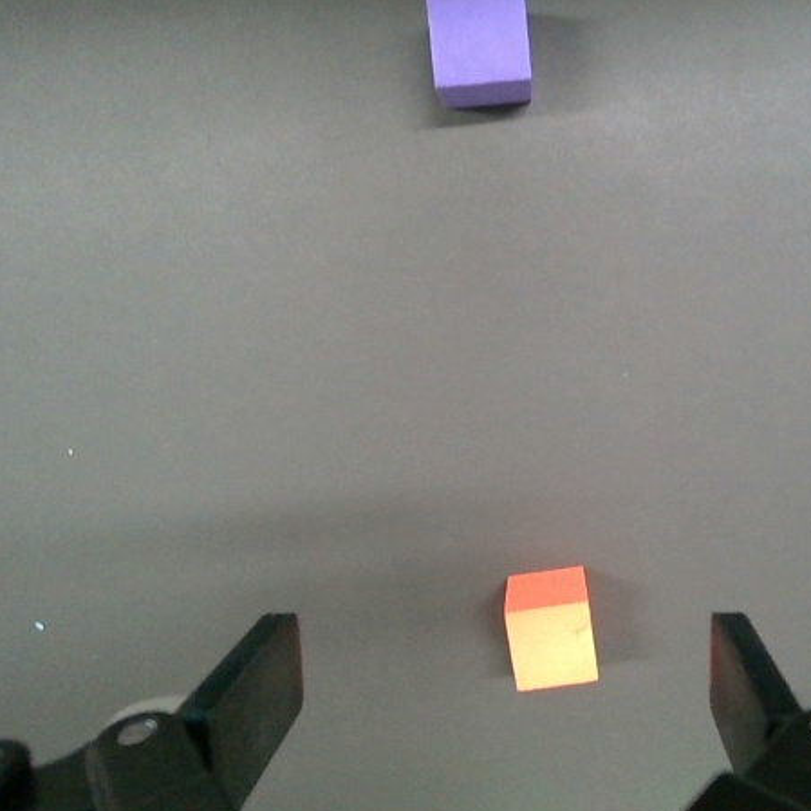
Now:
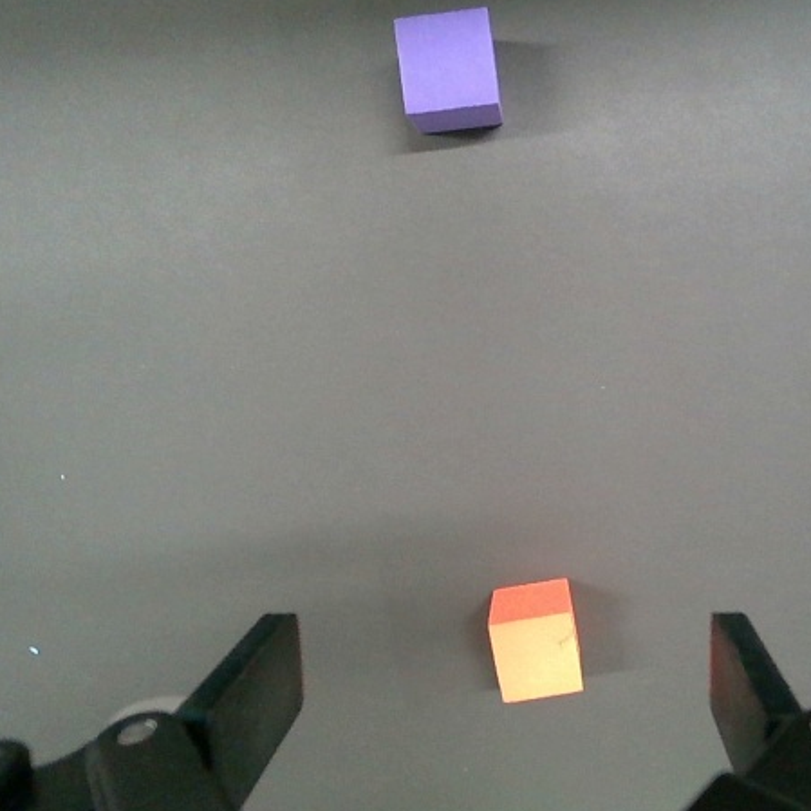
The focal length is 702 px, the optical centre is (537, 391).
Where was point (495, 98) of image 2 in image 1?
[527, 73]
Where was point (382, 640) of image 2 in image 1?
[393, 624]
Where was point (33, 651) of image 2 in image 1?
[38, 626]
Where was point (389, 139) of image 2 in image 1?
[415, 113]
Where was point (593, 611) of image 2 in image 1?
[609, 601]
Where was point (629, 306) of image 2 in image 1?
[655, 292]
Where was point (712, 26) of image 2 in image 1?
[751, 5]
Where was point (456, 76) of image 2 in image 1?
[487, 49]
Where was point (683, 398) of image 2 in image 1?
[707, 387]
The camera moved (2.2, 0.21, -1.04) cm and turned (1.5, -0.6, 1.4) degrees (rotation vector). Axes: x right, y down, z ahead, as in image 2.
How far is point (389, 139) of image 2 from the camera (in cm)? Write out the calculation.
Same point in image 1: (415, 113)
Lens distortion: small
With the camera's turn undone = (415, 113) rotated by (-1.5, 0.6, -1.4) degrees = (417, 137)
Disparity in x = 417 - 389 = 28 px
Pixels from centre = 417 - 537 = -120 px
Depth = (focal length * move right - pixels from centre * move ahead) / disparity = (702 * 2.2 - (-120) * (-1.04)) / 28 = (1544.4 - 124.8) / 28 = 1419.6 / 28 = 50.7 cm
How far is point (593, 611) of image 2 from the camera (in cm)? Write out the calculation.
Same point in image 1: (609, 601)
Lens distortion: small
With the camera's turn undone = (609, 601) rotated by (-1.5, 0.6, -1.4) degrees = (622, 620)
Disparity in x = 622 - 593 = 29 px
Pixels from centre = 622 - 537 = 85 px
Depth = (focal length * move right - pixels from centre * move ahead) / disparity = (702 * 2.2 - 85 * (-1.04)) / 29 = (1544.4 - (-88.4)) / 29 = 1632.8 / 29 = 56.3 cm
